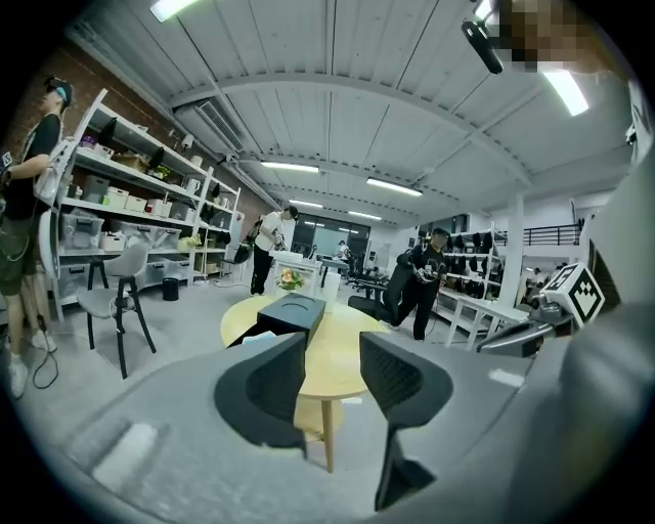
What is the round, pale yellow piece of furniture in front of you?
It is a table.
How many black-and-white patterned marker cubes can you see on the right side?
There is one marker cube on the right side.
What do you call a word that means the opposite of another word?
An antonym
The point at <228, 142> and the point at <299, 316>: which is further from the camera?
The point at <228, 142>
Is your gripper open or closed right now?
Your gripper is open.
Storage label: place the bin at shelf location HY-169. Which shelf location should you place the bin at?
HY-169
